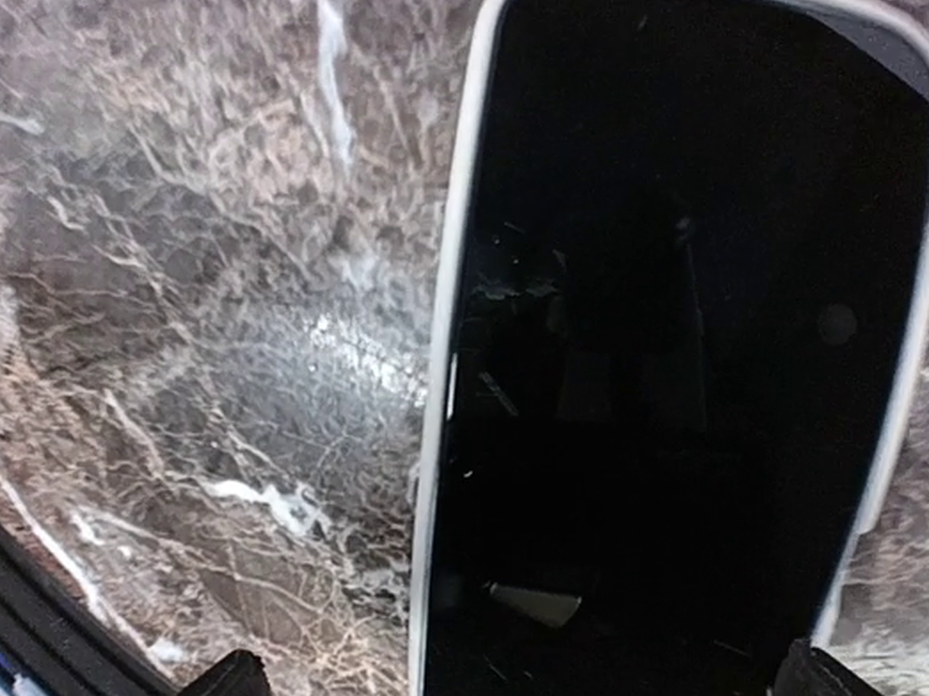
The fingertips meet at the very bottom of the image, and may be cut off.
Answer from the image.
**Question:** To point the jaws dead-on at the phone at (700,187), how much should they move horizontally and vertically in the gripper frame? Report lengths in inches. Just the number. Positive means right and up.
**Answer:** (1.0, 3.0)

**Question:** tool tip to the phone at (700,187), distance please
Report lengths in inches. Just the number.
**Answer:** 3.4

